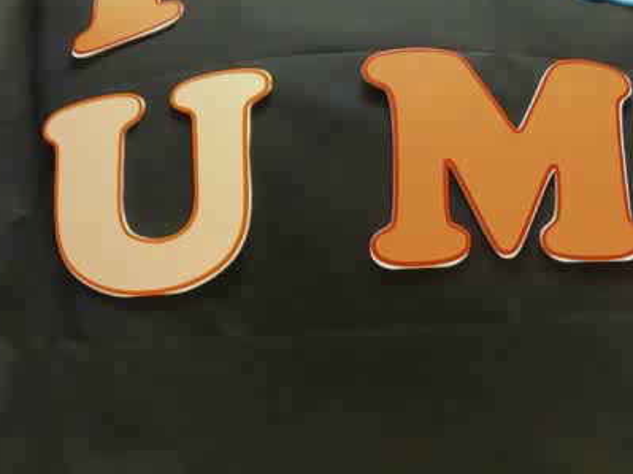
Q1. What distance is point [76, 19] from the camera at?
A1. 63.7 cm

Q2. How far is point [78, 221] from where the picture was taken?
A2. 59.2 cm

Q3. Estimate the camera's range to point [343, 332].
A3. 58.2 cm

